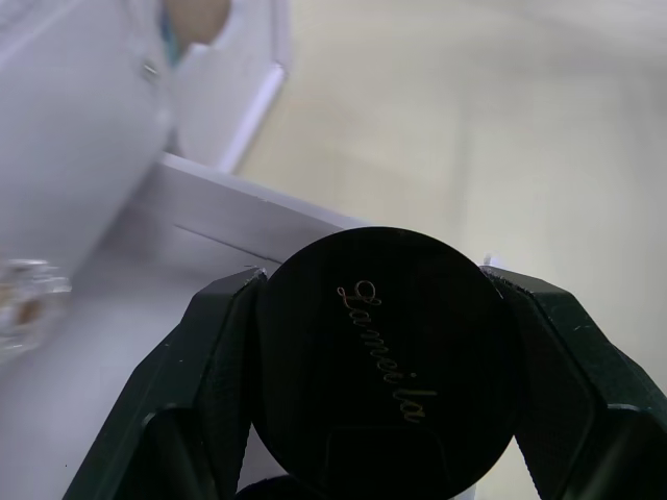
How far back from the lens is point [280, 343]? approx. 2.9 inches
Estimate the true distance between point [418, 376] and point [290, 59]. approx. 8.7 inches
How far from the camera would you say point [418, 376] is? approx. 2.9 inches
distance from camera to point [515, 313]? approx. 3.0 inches
How far off is point [556, 313] from whoever took this picture? approx. 2.7 inches
Can you estimate how far point [340, 267] is from point [280, 343]? approx. 0.7 inches
What's the straight distance from point [556, 313] over to point [515, 313]? approx. 0.4 inches
Along the viewing direction, how far away is point [84, 461]? approx. 2.1 inches
